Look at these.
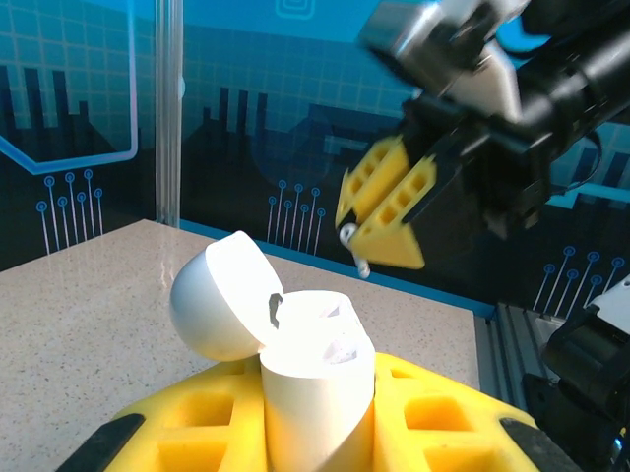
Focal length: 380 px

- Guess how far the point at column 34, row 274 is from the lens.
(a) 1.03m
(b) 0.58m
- (b) 0.58m
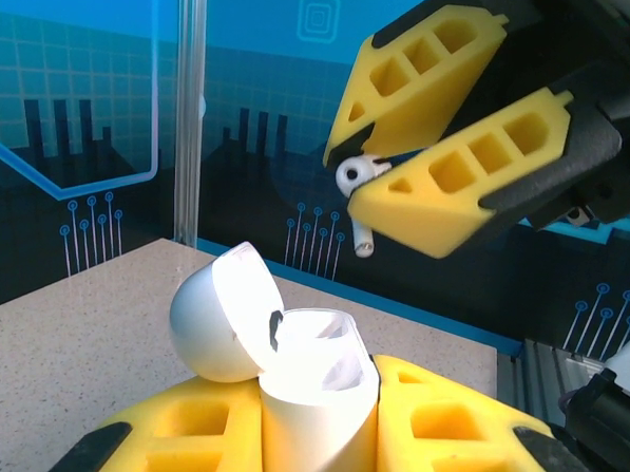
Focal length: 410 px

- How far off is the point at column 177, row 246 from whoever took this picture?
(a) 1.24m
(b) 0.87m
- (b) 0.87m
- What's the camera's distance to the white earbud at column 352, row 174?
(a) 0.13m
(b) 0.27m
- (a) 0.13m
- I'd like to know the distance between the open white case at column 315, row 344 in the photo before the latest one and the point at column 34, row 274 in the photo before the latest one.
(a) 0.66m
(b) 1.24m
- (a) 0.66m
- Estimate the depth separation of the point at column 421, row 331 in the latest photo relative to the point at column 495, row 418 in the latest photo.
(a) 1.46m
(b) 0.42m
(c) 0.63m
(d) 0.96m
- (c) 0.63m
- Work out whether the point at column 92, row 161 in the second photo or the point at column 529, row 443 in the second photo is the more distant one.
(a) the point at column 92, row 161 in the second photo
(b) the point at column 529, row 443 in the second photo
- (a) the point at column 92, row 161 in the second photo
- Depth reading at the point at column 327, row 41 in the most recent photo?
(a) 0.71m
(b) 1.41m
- (a) 0.71m
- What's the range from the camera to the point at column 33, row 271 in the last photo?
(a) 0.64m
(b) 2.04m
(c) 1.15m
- (a) 0.64m
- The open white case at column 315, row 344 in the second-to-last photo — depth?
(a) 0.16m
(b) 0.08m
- (b) 0.08m
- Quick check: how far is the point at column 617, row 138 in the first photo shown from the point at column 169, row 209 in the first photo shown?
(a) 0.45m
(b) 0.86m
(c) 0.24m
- (b) 0.86m
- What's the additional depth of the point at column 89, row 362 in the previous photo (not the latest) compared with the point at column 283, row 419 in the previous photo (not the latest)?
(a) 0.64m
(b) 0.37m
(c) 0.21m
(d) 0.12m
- (b) 0.37m
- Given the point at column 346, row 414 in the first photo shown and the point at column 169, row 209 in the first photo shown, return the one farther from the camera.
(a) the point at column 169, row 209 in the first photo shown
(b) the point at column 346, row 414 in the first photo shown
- (a) the point at column 169, row 209 in the first photo shown
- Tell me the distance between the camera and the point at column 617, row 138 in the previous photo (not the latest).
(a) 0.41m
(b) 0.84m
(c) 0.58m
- (c) 0.58m
